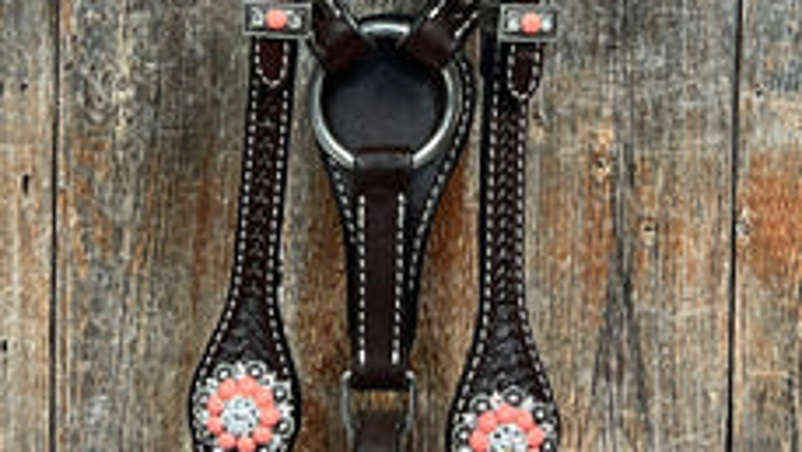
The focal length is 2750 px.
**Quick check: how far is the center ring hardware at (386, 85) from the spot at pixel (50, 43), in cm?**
approx 21.5 centimetres

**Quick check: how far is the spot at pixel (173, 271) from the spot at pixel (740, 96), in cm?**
approx 33.7 centimetres

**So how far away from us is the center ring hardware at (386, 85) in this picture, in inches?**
Approximately 57.5 inches.

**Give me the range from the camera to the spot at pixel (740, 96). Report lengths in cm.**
It's roughly 155.2 centimetres from the lens.

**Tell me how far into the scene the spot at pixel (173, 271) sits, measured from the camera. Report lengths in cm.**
Close to 156.2 centimetres.

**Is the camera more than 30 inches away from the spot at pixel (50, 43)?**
Yep.

